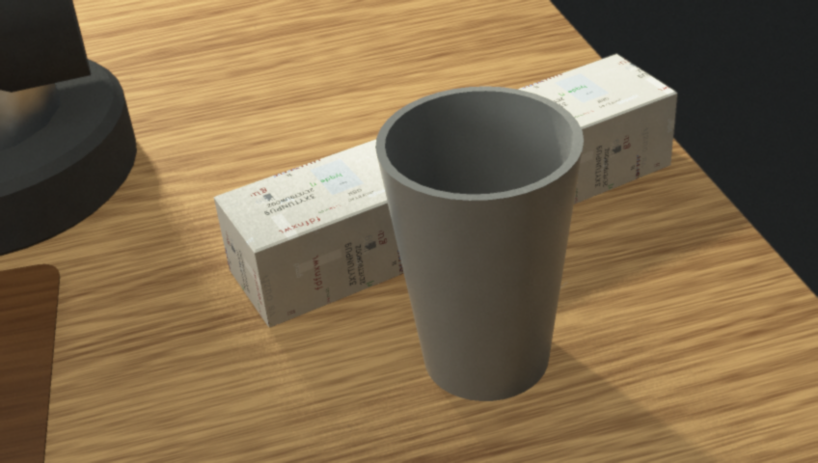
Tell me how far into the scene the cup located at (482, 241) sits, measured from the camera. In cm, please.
33.6 cm
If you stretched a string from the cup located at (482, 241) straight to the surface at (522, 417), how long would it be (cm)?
7.8 cm
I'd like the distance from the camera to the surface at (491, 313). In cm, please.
35.8 cm
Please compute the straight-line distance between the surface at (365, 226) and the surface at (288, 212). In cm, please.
2.9 cm
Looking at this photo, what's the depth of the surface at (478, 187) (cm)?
39.3 cm
